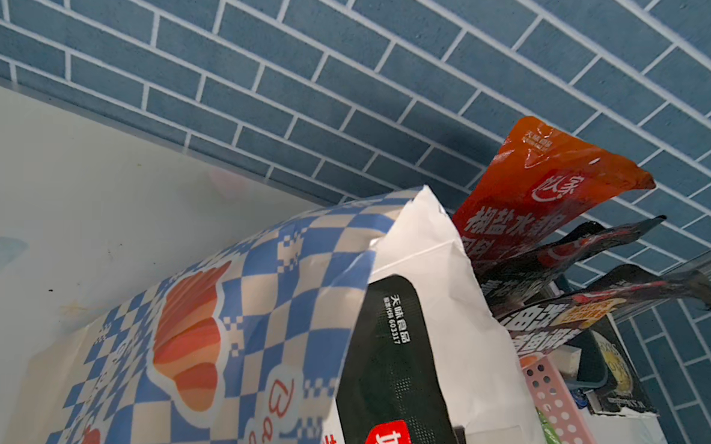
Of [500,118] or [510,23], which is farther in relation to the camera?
[500,118]

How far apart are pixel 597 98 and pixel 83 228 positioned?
0.631 meters

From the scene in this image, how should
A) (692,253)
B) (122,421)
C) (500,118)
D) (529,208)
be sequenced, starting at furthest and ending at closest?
(692,253), (500,118), (529,208), (122,421)

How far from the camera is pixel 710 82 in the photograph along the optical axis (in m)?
0.604

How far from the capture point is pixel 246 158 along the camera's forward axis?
0.587 metres

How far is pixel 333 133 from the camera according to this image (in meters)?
0.577

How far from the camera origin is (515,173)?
0.413m

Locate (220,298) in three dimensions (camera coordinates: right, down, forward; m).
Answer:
(-0.056, 0.030, 0.157)

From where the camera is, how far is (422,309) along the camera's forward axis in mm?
225

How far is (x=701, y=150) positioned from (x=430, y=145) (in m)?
0.372

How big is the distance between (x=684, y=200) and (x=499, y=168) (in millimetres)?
514

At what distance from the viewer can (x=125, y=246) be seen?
0.407m

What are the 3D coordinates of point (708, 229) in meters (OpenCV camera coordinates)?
(0.582, 0.025, 0.813)

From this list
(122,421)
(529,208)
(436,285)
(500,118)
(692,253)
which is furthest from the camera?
(692,253)

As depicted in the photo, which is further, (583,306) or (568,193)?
(568,193)

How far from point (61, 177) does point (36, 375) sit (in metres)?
0.216

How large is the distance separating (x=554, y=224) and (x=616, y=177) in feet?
0.217

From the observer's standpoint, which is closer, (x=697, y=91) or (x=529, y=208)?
(x=529, y=208)

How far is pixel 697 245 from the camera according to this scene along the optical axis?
841 millimetres

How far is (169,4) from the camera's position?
451mm

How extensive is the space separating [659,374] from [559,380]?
0.486 meters

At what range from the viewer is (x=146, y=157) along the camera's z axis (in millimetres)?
494

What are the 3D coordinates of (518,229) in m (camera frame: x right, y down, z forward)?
(0.167, 0.013, 0.474)
